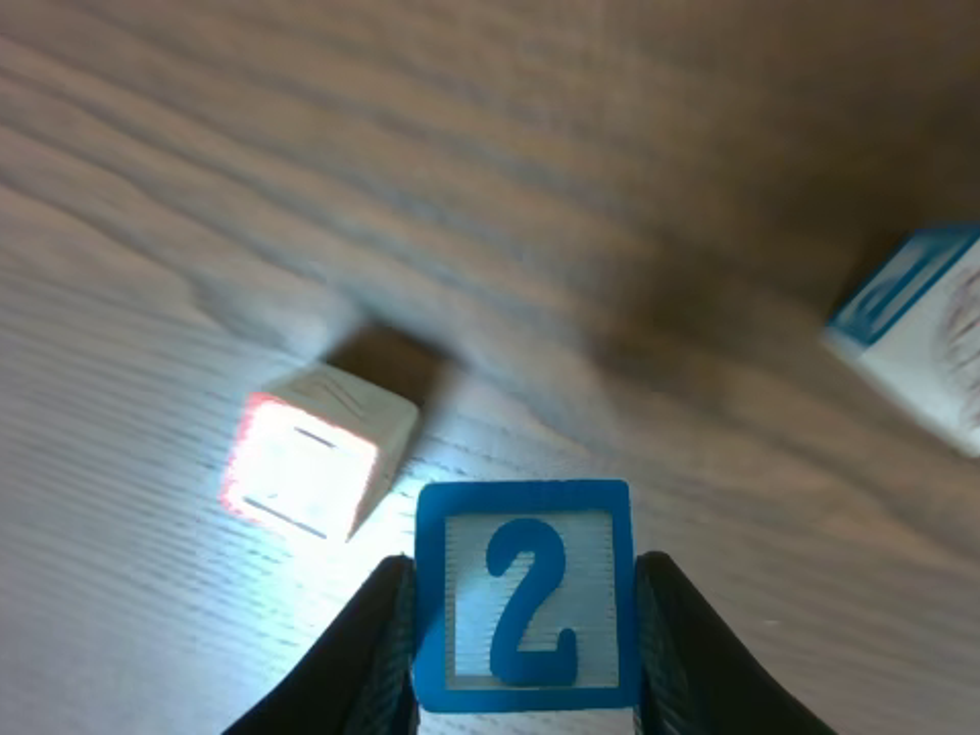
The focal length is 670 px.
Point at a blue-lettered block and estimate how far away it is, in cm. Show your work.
Pixel: (525, 558)
Endpoints: (417, 598), (632, 594)
Size in the image = √((632 − 417)² + (598 − 594)²) = 215 px
True size ≈ 2.8 cm
Depth = focal length × true size ÷ size in the image = 670 × 2.8 ÷ 215 = 8.7 cm
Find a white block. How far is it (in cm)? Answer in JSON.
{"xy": [968, 329], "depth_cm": 11.6}
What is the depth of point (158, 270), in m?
0.17
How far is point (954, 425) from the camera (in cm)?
12.0
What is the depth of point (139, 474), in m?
0.18
